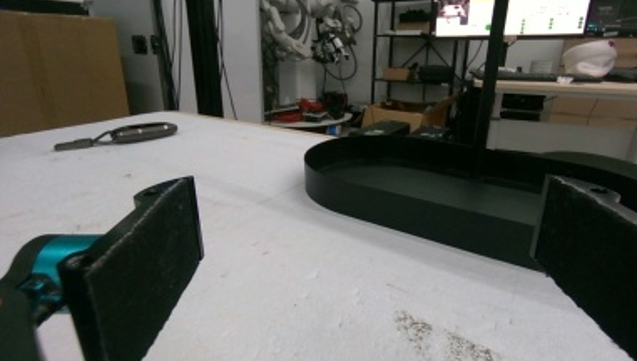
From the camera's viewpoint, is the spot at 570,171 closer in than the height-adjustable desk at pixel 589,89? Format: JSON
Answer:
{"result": true}
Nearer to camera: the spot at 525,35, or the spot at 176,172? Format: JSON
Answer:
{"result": "spot at 176,172"}
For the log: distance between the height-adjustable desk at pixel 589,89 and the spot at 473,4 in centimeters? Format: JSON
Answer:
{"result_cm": 62.1}
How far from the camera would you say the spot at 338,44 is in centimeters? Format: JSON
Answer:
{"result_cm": 312.2}
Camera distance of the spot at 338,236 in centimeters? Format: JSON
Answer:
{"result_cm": 26.6}
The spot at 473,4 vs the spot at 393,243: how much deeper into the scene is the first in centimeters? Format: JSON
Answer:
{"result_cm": 126.7}
